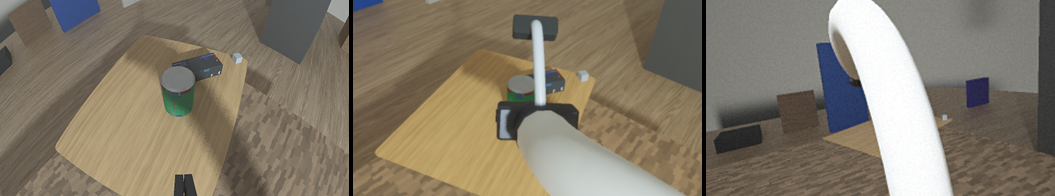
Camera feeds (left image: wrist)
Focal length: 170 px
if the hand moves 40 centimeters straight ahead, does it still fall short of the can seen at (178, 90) Nope.
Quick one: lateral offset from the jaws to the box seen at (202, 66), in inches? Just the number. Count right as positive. 3.3
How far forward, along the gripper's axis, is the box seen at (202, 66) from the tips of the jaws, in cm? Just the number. 37.5
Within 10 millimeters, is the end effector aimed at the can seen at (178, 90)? Nope.
